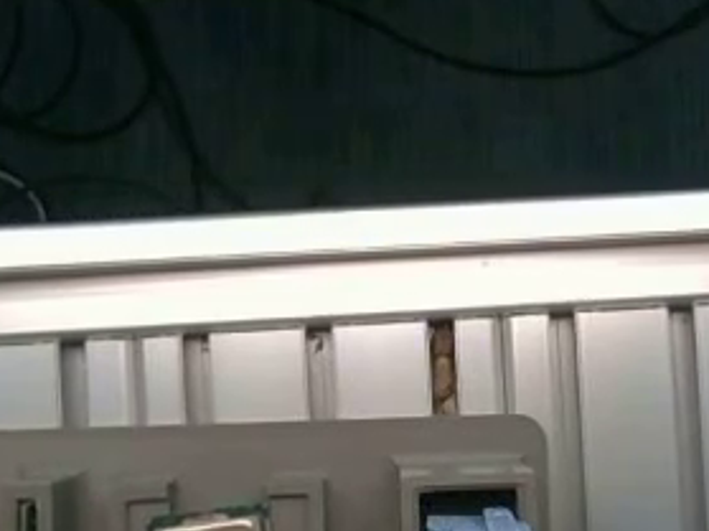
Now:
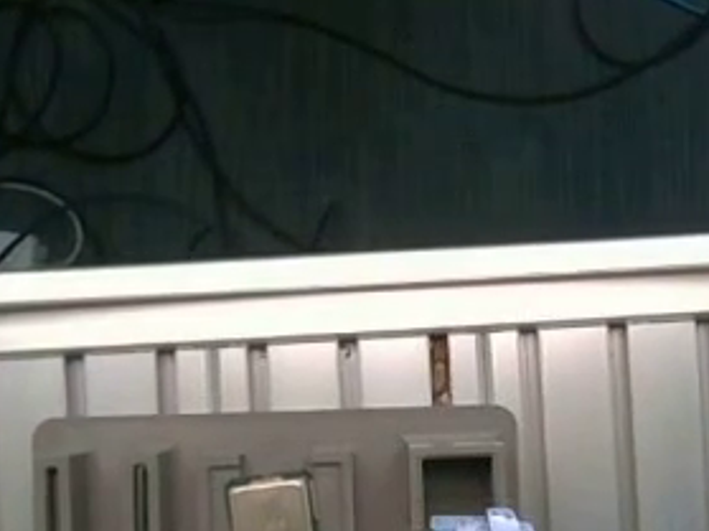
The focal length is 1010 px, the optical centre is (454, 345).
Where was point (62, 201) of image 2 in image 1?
[22, 184]
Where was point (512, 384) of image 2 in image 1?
[540, 389]
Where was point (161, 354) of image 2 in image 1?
[66, 346]
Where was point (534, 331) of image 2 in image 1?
[570, 316]
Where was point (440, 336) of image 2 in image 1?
[444, 322]
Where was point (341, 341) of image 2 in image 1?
[310, 329]
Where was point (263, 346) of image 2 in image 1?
[204, 336]
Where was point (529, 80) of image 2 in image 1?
[536, 51]
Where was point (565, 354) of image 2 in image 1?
[611, 347]
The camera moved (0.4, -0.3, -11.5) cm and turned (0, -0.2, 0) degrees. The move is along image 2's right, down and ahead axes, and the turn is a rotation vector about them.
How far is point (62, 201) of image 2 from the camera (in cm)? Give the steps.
Same point in image 1: (22, 184)
Lens distortion: small
With the camera's turn undone = (22, 184) rotated by (0, 0.2, 0) degrees = (26, 184)
Shift in x = 26 - 62 = -36 px
Pixels from centre = 26 - 454 = -428 px
Depth = (focal length * move right - pixels from centre * move ahead) / shift = (1010 * 0.4 - (-428) * (-11.5)) / (-36) = (404 - 4922) / (-36) = -4518 / (-36) = 125.5 cm
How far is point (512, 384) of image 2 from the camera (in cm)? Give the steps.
Same point in image 1: (540, 389)
Lens distortion: small
With the camera's turn undone = (540, 389) rotated by (0, 0.2, 0) degrees = (544, 389)
Shift in x = 544 - 512 = 32 px
Pixels from centre = 544 - 454 = 90 px
Depth = (focal length * move right - pixels from centre * move ahead) / shift = (1010 * 0.4 - 90 * (-11.5)) / 32 = (404 - (-1035)) / 32 = 1439 / 32 = 45.0 cm
